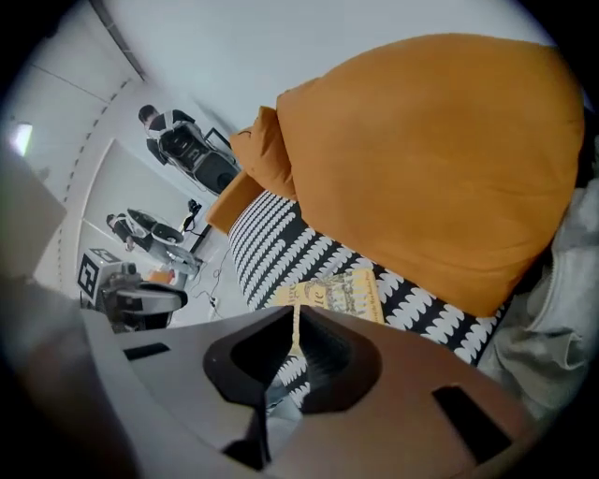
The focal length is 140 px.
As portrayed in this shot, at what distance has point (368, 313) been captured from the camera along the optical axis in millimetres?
213

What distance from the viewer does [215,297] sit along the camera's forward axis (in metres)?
1.288

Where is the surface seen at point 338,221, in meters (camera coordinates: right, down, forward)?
(0.082, -0.036, 0.289)

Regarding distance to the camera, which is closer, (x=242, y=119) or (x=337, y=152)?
(x=337, y=152)

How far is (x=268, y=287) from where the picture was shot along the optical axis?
422mm

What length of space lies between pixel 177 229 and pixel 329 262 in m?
3.194

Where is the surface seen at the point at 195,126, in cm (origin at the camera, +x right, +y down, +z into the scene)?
(-87.7, -94.6, 84.7)

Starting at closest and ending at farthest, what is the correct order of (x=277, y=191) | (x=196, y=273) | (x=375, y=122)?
1. (x=375, y=122)
2. (x=277, y=191)
3. (x=196, y=273)

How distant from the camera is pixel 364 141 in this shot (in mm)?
151

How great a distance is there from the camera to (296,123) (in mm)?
228

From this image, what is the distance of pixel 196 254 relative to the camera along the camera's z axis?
2444mm

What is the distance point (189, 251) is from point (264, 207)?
9.189 feet

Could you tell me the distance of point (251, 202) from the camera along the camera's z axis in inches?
34.20

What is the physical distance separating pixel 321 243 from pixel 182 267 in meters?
2.600

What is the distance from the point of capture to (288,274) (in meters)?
0.398

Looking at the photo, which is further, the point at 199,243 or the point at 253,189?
the point at 199,243

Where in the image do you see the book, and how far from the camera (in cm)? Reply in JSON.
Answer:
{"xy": [339, 290], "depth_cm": 26.6}

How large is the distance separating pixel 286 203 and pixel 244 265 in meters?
0.318
